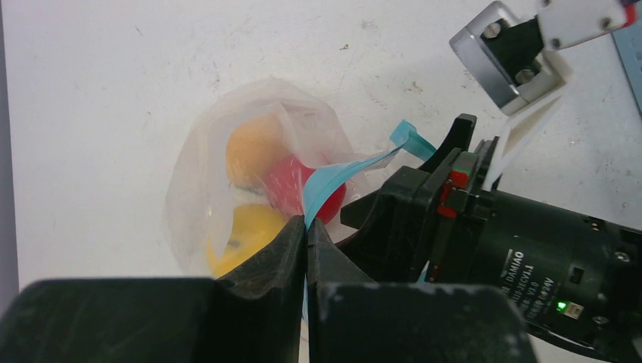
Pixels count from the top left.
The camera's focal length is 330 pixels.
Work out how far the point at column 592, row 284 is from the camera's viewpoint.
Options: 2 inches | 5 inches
5 inches
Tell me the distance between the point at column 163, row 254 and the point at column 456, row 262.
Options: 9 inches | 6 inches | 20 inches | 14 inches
14 inches
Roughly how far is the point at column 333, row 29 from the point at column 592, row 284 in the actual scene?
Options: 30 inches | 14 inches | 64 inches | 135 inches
14 inches
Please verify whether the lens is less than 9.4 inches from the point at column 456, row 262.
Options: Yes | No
Yes
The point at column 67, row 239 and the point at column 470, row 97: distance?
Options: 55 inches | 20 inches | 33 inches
20 inches
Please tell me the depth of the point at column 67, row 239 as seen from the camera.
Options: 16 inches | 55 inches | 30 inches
16 inches
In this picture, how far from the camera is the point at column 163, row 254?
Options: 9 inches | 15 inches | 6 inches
15 inches
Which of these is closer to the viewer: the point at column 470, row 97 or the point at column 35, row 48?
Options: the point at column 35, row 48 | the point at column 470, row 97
the point at column 470, row 97
